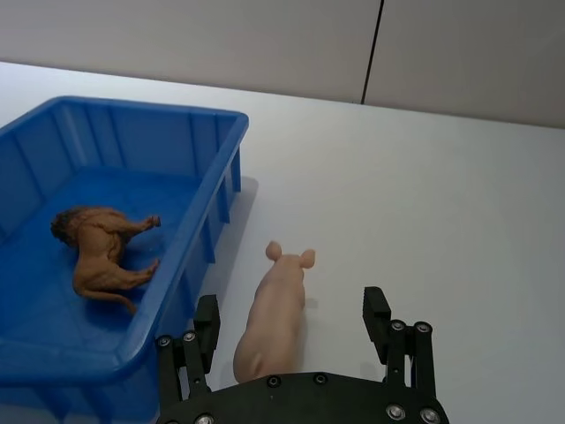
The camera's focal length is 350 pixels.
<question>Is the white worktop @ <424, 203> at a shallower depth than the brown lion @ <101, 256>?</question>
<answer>Nope</answer>
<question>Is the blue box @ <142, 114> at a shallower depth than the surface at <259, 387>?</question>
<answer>Nope</answer>
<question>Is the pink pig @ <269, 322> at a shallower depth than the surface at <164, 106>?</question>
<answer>Yep</answer>
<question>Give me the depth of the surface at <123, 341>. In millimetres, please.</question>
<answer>135 millimetres, roughly.</answer>
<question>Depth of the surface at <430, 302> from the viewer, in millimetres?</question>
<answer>Maybe 245 millimetres.</answer>
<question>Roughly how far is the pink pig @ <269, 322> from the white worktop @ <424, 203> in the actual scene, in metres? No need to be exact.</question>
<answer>0.23 metres or so.</answer>
